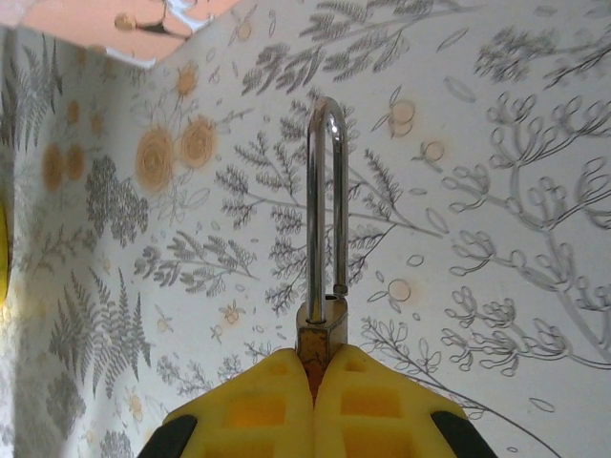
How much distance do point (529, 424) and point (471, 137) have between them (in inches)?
3.91

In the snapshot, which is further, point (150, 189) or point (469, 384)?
point (150, 189)

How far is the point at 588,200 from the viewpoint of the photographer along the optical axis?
0.113 metres

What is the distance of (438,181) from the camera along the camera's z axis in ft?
0.452

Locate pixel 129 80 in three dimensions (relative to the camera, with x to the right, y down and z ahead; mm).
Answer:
(-120, -100, 249)

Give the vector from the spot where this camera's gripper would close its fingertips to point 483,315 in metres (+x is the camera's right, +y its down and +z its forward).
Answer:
(0.061, -0.005, 0.037)

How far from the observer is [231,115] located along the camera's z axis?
0.196 meters

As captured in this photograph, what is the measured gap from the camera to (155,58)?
0.738ft

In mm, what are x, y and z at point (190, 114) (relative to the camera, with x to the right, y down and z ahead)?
(-68, -66, 215)

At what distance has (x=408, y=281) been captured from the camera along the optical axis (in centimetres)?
14.6

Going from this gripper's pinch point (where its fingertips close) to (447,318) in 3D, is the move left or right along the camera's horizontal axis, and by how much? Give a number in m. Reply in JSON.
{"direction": "right", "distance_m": 0.050}

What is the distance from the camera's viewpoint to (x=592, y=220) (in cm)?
11.2

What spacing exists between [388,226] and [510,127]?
0.181ft

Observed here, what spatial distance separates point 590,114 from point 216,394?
0.425 ft

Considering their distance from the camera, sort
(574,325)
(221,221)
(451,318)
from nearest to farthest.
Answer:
(574,325), (451,318), (221,221)

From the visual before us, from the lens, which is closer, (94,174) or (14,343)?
(94,174)

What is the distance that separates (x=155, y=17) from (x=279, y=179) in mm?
108

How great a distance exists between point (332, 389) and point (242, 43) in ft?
0.585

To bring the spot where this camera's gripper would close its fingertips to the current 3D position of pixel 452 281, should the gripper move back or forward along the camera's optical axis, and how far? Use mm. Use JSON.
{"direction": "forward", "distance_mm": 43}

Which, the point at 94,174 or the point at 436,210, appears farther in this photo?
the point at 94,174

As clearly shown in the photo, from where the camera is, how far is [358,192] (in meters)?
0.157

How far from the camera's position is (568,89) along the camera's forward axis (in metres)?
0.115

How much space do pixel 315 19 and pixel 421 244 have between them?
0.110 m

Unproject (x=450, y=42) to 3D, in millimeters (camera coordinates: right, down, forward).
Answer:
(51, -68, 134)

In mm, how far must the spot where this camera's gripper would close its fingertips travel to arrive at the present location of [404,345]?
66

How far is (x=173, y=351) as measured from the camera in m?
0.230

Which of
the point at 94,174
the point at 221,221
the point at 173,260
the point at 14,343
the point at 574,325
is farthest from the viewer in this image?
the point at 14,343
